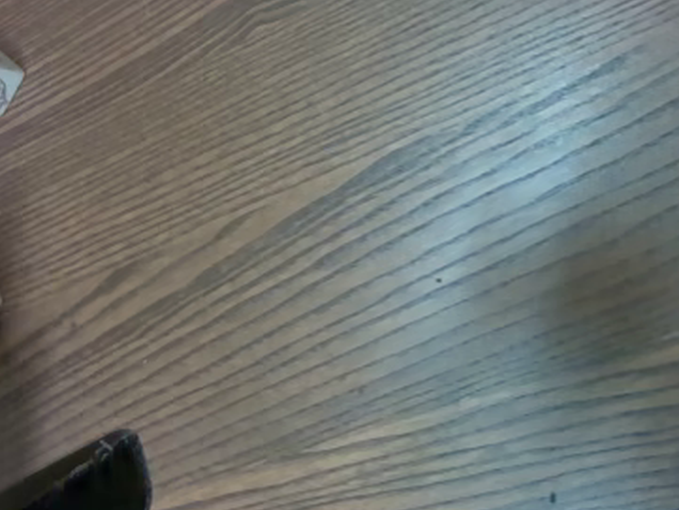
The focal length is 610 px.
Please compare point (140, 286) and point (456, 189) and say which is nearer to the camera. Point (456, 189).
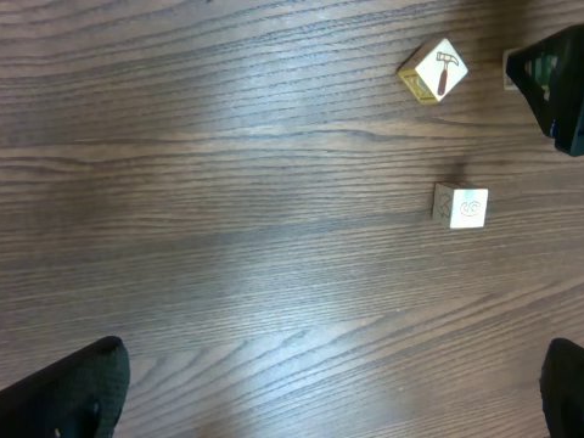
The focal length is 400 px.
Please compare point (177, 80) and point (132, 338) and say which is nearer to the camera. Point (177, 80).
